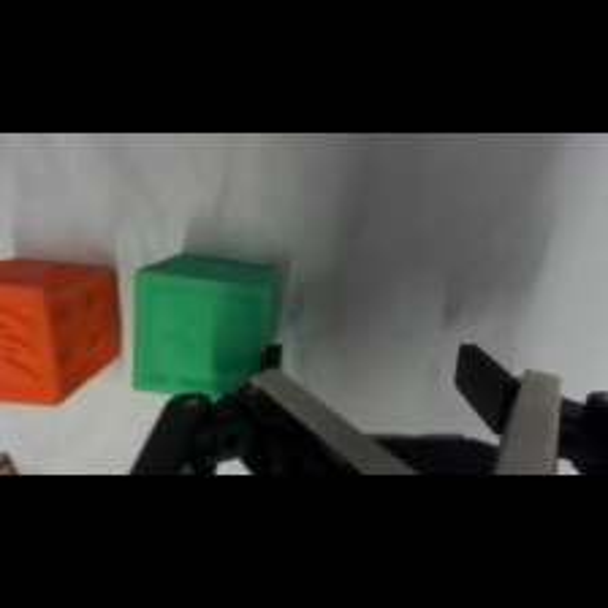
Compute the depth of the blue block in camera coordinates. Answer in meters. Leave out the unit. Not found.
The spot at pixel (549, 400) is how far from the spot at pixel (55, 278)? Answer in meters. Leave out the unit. 0.195
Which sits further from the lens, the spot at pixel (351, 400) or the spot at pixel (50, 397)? spot at pixel (351, 400)
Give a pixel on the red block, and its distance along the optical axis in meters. (55, 329), 0.137m
